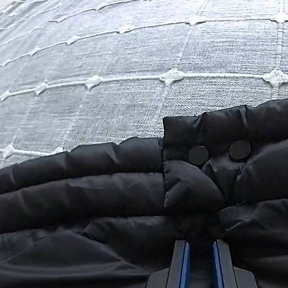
### Depth reading at the grey quilted bedspread at x=246, y=12?
[1] 13.0 centimeters
[2] 20.6 centimeters
2

### need distance point x=74, y=11 to the grey quilted bedspread at x=246, y=12
[1] 24.9 centimeters
[2] 13.4 centimeters
1

### What is the distance between the camera and point x=74, y=11?
[1] 8.9 centimeters
[2] 4.4 centimeters
[3] 17.7 centimeters
[4] 35.4 centimeters
4

### In this picture, how far from the camera is point x=253, y=71?
[1] 11.5 centimeters
[2] 33.6 centimeters
[3] 23.5 centimeters
[4] 16.5 centimeters
4

### Which is further into the scene, point x=276, y=276 or point x=150, y=240?
[1] point x=276, y=276
[2] point x=150, y=240
2

### From the camera, how far is point x=89, y=217?
[1] 27.7 centimeters
[2] 19.6 centimeters
[3] 39.1 centimeters
[4] 13.9 centimeters
4

